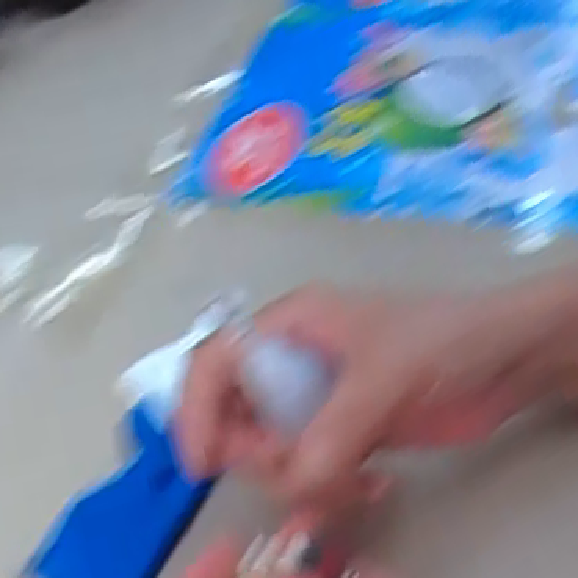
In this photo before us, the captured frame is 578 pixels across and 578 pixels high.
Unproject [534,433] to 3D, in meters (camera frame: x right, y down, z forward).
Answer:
(0.106, 0.062, 0.388)

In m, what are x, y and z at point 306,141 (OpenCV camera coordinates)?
(0.011, -0.096, 0.587)

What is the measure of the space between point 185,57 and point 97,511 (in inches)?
27.99

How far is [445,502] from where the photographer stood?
376 mm

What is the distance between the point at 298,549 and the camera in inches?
10.98

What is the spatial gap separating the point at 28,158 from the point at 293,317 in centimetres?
68.8

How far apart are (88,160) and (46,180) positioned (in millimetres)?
53

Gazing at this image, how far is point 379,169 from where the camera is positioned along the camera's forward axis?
55.6 centimetres

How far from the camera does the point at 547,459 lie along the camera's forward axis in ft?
1.26

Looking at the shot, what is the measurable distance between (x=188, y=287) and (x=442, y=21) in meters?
0.34

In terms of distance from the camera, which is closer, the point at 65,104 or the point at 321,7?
the point at 321,7

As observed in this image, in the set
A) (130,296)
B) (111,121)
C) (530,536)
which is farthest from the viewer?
(111,121)

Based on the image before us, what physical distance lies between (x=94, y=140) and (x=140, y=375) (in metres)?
0.61

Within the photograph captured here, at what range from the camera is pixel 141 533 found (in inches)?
14.84

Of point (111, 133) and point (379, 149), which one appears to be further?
point (111, 133)

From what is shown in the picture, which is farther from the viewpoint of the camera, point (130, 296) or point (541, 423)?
point (130, 296)

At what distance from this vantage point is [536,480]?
1.252 ft

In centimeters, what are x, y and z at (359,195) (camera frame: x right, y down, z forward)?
(4.3, -5.7, 54.1)

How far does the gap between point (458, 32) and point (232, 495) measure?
0.45 m

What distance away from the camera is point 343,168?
56.1 centimetres

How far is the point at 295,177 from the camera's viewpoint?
0.56m

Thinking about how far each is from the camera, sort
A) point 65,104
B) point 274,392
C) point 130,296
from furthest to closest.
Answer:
point 65,104, point 130,296, point 274,392

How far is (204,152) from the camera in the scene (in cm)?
57.8
